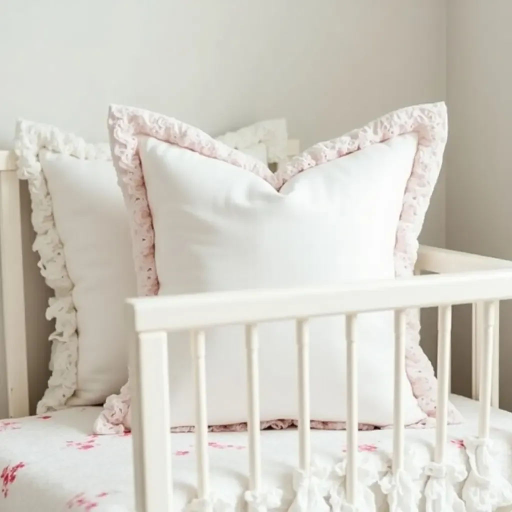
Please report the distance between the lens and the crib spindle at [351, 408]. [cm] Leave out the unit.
166

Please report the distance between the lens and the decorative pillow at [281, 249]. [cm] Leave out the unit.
185

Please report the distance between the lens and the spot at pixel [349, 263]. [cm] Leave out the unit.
187

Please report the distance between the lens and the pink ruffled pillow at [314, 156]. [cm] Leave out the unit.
196

